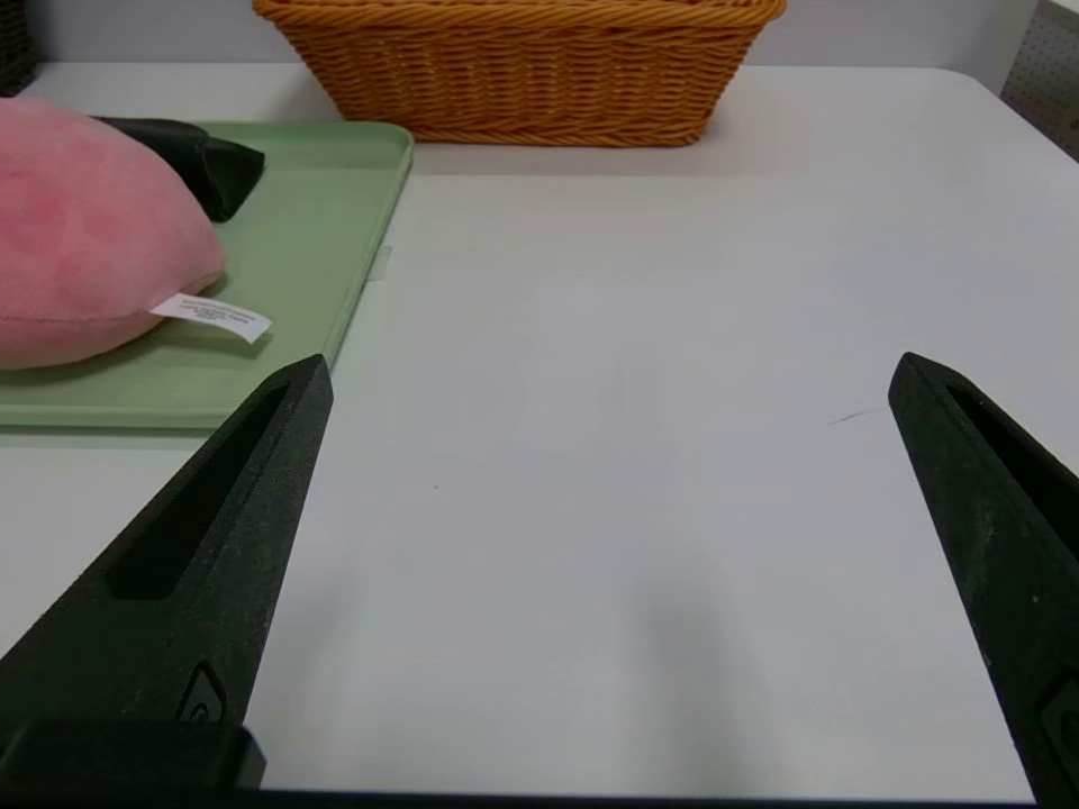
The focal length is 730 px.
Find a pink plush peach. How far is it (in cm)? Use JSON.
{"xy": [38, 229], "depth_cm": 24.3}
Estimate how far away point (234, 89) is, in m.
0.521
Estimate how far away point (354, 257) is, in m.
0.343
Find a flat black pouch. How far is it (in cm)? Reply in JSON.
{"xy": [203, 163], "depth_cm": 35.6}
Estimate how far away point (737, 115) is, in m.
0.487
